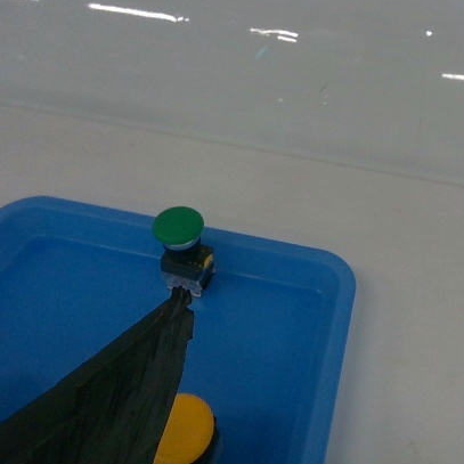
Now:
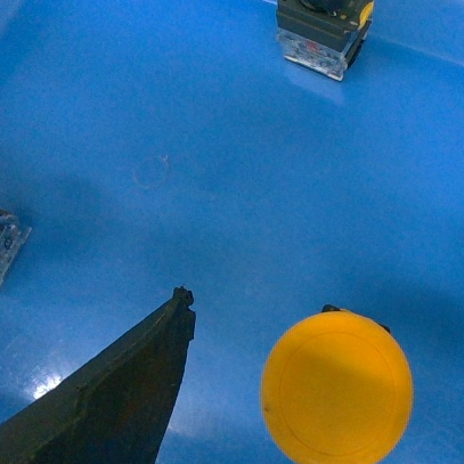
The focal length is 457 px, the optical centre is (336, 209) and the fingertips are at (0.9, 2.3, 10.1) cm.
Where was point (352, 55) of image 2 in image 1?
[205, 282]
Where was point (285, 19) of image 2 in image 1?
[165, 267]
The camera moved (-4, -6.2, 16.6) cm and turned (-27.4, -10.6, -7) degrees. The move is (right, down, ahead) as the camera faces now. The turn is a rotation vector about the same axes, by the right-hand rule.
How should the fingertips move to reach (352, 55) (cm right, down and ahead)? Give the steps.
Match in image 1: (205, 282)
Lens distortion: small
Corrected for the turn = (205, 282) rotated by (27.4, 10.6, 7) degrees = (296, 47)
Shift in x = 296 − 352 = -56 px
Pixels from centre = 296 − 336 = -40 px
Depth = (focal length × move right − pixels from centre × move ahead) ÷ shift = (457 × (-4) − (-40) × 16.6) ÷ (-56) = (-1828 − (-664)) ÷ (-56) = -1164 ÷ (-56) = 20.8 cm
Right of the camera = (x − centre x) × depth ÷ focal length = (352 − 336) × 20.8 ÷ 457 = 0.7 cm
Down from the camera = (y − centre y) × depth ÷ focal length = (55 − 209) × 20.8 ÷ 457 = -7.0 cm
From the fingertips = (right, down, depth) − fingertips = (0.7, -7.0, 20.8) − (0.9, 2.3, 10.1) = (-0.2, -9.3, 10.7) cm
Between the fingers? no
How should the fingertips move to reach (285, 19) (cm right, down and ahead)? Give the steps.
Match in image 1: (165, 267)
Lens distortion: small
Corrected for the turn = (165, 267) rotated by (27.4, 10.6, 7) degrees = (258, 27)
Shift in x = 258 − 285 = -27 px
Pixels from centre = 258 − 336 = -78 px
Depth = (focal length × move right − pixels from centre × move ahead) ÷ shift = (457 × (-4) − (-78) × 16.6) ÷ (-27) = (-1828 − (-1294.8)) ÷ (-27) = -533.2 ÷ (-27) = 19.7 cm
Right of the camera = (x − centre x) × depth ÷ focal length = (285 − 336) × 19.7 ÷ 457 = -2.2 cm
Down from the camera = (y − centre y) × depth ÷ focal length = (19 − 209) × 19.7 ÷ 457 = -8.2 cm
From the fingertips = (right, down, depth) − fingertips = (-2.2, -8.2, 19.7) − (0.9, 2.3, 10.1) = (-3.1, -10.5, 9.6) cm
Between the fingers? no
